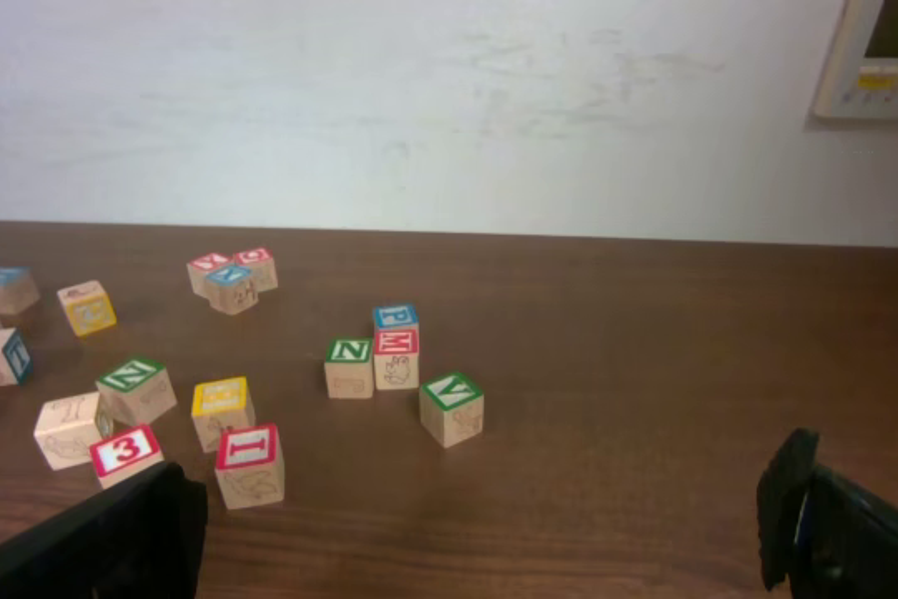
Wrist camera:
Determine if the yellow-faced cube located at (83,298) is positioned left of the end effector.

yes

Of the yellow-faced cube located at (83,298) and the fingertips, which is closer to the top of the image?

the yellow-faced cube located at (83,298)

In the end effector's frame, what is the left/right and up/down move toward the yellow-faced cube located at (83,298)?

29.9 cm to the left / 10.7 cm down

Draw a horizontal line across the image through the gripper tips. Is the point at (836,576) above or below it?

below

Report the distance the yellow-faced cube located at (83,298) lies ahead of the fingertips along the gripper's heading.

31.6 cm

